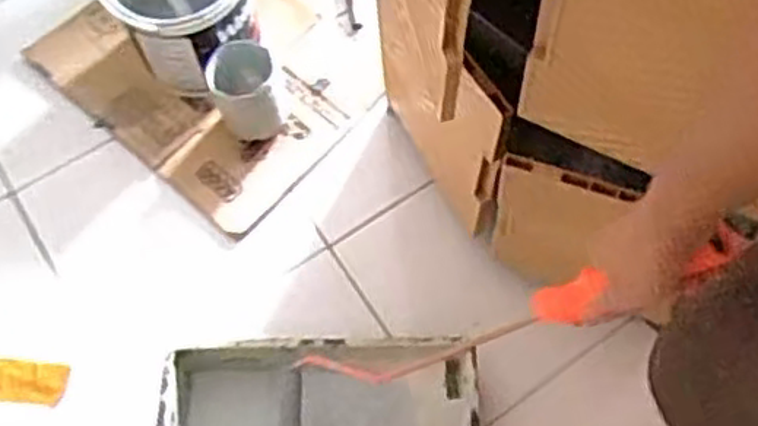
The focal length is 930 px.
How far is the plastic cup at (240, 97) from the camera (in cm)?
118.2
